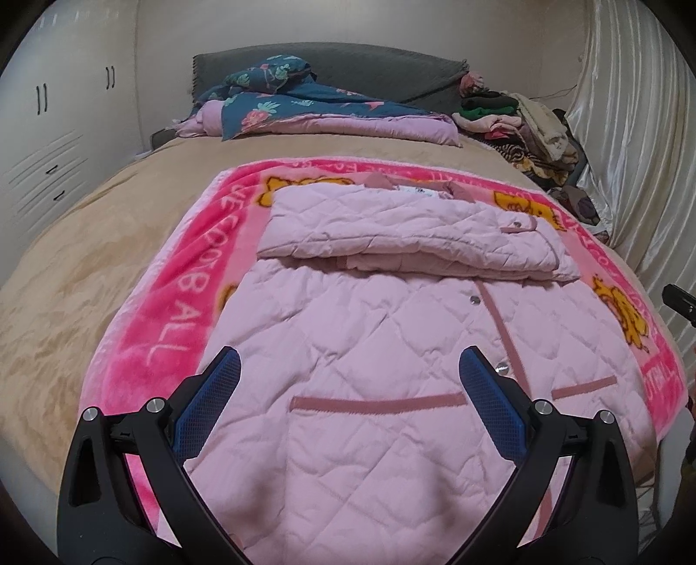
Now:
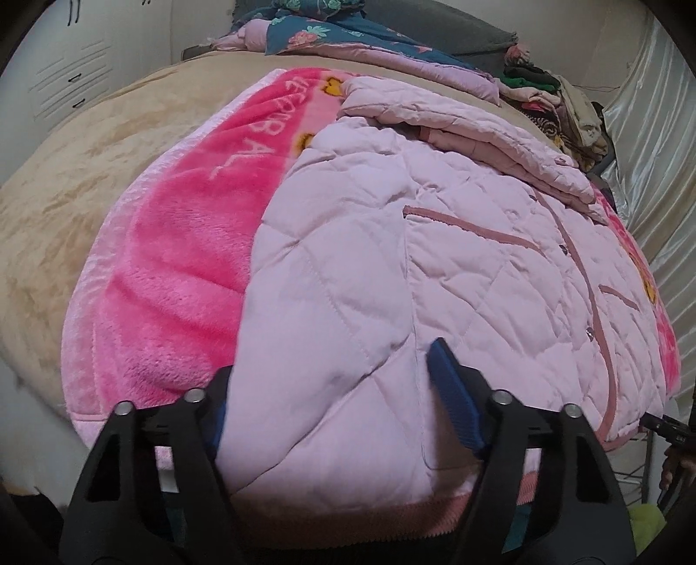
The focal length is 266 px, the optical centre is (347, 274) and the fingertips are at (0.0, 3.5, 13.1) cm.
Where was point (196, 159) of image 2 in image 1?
[139, 329]
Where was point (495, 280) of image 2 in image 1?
[375, 466]
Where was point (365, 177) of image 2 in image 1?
[253, 377]
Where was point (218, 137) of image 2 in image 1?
[154, 298]
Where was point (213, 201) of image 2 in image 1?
[153, 389]
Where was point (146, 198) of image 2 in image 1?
[107, 375]
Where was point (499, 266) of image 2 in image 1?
[384, 449]
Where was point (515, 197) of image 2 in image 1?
[444, 321]
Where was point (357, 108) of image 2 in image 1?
[269, 251]
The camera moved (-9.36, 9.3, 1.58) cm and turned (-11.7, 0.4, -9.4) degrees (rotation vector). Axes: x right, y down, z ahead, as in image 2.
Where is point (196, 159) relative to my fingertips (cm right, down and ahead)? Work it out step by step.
Match in image 1: (139, 329)
Lens distortion: too large to triangulate
Estimated depth ≈ 21.9 cm
Right of the camera ≈ -15.1 cm
Down from the camera ≈ -11.6 cm
Offset = (right, down, depth) - fingertips = (-15.1, -11.6, 21.9) - (0.0, 3.5, 13.1) = (-15.1, -15.1, 8.8) cm
Between the fingers? no
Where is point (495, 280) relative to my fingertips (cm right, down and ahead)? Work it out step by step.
Match in image 1: (375, 466)
Lens distortion: too large to triangulate
Estimated depth ≈ 14.8 cm
Right of the camera ≈ 9.2 cm
Down from the camera ≈ 0.4 cm
Offset = (right, down, depth) - fingertips = (9.2, 0.4, 14.8) - (0.0, 3.5, 13.1) = (9.2, -3.1, 1.7) cm
Between the fingers? no
